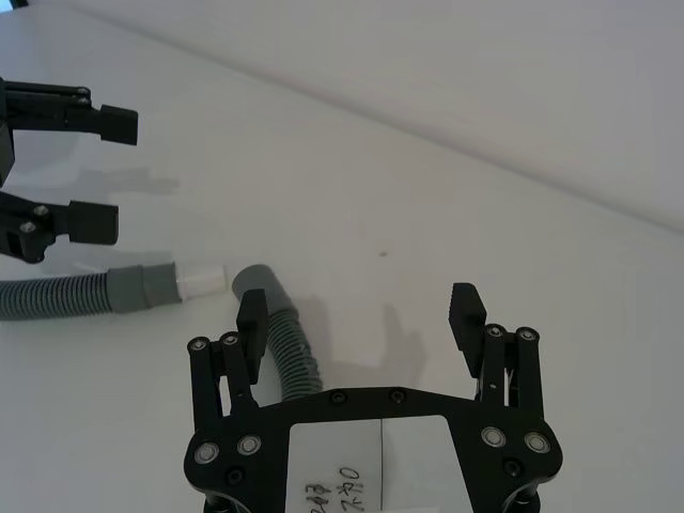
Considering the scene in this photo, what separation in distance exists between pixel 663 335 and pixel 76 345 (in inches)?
14.60

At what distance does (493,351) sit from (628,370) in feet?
0.58

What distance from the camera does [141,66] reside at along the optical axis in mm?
443

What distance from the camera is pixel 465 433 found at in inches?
4.20

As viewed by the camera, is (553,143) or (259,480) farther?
(553,143)

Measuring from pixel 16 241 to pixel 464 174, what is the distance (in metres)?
0.32

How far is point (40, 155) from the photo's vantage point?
33.7cm

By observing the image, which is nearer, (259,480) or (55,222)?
(259,480)

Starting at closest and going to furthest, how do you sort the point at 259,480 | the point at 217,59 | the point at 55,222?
the point at 259,480, the point at 55,222, the point at 217,59

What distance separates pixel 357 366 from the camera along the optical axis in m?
0.25

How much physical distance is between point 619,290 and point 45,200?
425 mm

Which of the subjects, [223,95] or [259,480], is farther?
[223,95]

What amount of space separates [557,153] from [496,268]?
122mm

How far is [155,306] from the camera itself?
0.25 meters

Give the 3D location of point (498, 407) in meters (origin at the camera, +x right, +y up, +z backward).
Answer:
(0.042, -0.041, -0.114)

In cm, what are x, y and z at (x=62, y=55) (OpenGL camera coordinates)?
(-30.0, 21.5, -44.2)

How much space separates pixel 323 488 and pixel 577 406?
0.685ft

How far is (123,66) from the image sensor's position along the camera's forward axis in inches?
17.27

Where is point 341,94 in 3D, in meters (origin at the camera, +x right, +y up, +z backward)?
(-0.003, 0.160, -0.414)

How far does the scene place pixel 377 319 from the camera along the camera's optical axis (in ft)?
0.88

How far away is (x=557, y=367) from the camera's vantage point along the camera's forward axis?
0.847ft

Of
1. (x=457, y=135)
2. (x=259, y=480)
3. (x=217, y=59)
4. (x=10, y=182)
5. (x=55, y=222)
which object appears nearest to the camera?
(x=259, y=480)

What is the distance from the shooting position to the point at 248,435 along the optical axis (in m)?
0.11
